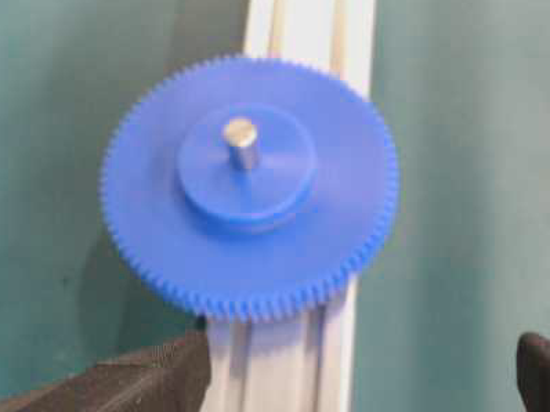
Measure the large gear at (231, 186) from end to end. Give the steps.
Physical span ≈ 12.4 cm
Edges: (103, 175), (396, 202)
Span in pixels = √((396 - 103)² + (202 - 175)²) = 294 px
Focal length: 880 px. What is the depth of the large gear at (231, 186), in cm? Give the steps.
Distance from the camera = focal length · physical span / span in pixels = 880 · 12.4 / 294 = 37.1 cm
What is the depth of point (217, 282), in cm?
34.9
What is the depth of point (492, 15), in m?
0.496
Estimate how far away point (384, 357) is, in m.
0.399
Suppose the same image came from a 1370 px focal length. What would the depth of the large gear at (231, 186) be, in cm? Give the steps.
Distance from the camera = focal length · physical span / span in pixels = 1370 · 12.4 / 294 = 57.8 cm
